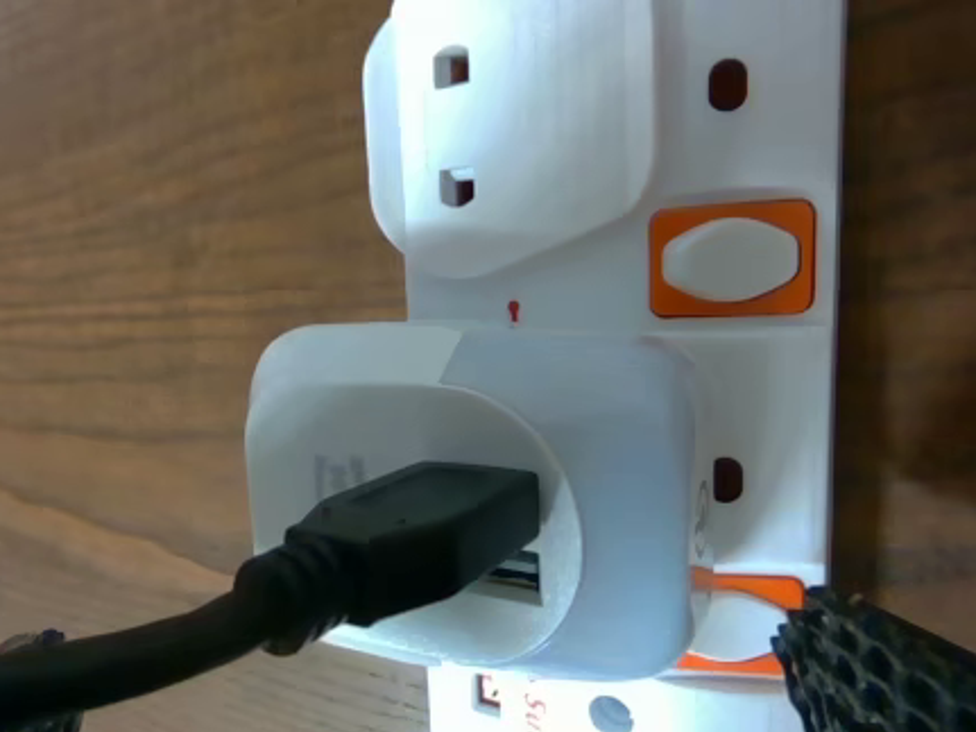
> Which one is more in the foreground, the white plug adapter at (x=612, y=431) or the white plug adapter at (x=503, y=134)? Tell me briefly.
The white plug adapter at (x=612, y=431) is closer.
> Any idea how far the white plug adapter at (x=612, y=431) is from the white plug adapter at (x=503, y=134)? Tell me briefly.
Around 5 centimetres.
